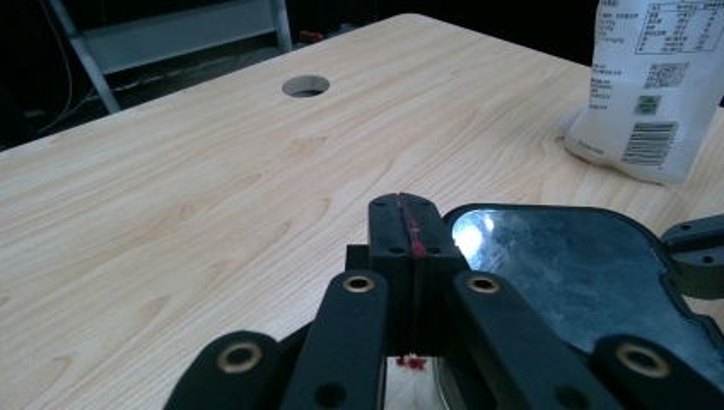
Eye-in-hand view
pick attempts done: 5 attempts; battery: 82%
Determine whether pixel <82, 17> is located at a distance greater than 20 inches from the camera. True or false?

True.

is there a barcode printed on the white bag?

yes, there's a barcode near the bottom of the bag.

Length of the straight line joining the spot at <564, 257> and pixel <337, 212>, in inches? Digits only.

6.3

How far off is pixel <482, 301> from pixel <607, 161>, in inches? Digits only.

10.4

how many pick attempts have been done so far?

5 attempts

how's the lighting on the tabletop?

fairly even, with a dark background

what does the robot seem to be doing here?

it seems to be working over the table with its jaws closed, maybe handling something small and red.

